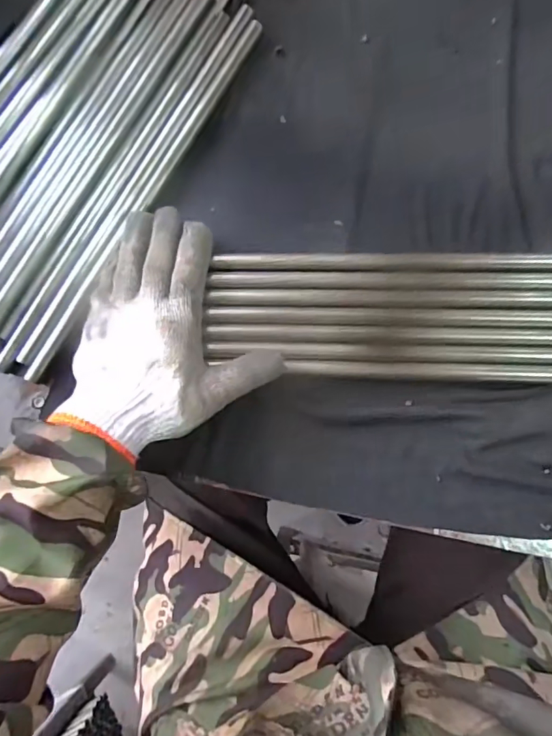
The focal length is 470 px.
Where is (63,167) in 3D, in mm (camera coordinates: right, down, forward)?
(-178, -168, 393)

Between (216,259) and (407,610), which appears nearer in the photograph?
(216,259)

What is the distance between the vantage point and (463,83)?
386 mm

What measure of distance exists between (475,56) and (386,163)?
0.378ft

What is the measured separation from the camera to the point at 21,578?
9.83 inches

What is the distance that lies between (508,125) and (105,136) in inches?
12.99

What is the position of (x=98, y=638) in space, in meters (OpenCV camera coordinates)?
(-0.394, 0.600, 1.041)

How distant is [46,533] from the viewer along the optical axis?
0.256 metres

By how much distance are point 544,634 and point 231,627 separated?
0.290 metres

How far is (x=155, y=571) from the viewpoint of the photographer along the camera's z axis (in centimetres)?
50.9

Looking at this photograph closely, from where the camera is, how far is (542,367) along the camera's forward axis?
35.8 cm

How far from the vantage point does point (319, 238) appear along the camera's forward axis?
0.383m

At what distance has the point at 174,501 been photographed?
1.729 ft

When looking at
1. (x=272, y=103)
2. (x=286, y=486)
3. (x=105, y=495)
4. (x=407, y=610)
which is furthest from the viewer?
(x=407, y=610)

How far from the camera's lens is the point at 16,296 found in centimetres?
38.4

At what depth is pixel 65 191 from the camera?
393mm

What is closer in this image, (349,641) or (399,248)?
(399,248)

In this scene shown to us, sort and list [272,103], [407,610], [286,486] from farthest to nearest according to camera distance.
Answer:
1. [407,610]
2. [272,103]
3. [286,486]

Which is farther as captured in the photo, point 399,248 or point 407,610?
point 407,610

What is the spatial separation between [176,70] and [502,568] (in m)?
0.524

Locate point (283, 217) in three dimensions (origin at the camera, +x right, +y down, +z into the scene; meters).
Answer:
(0.006, -0.125, 0.390)

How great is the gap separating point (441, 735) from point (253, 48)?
1.675 feet

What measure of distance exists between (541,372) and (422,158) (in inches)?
7.70
